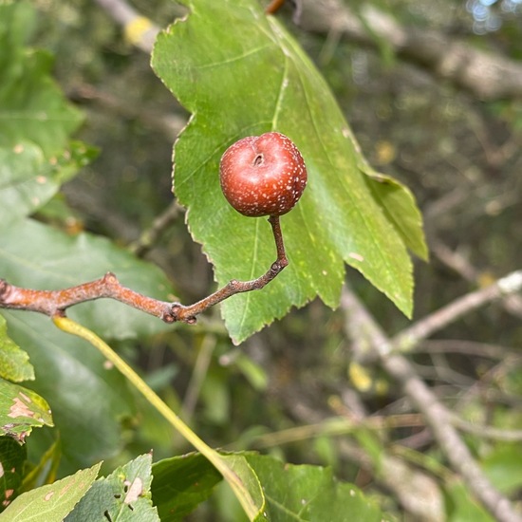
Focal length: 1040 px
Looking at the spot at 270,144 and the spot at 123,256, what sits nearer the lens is the spot at 270,144.
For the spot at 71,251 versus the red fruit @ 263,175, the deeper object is the spot at 71,251.
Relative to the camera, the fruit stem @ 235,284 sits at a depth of 16.0 cm.
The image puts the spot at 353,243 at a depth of 20.6 cm.
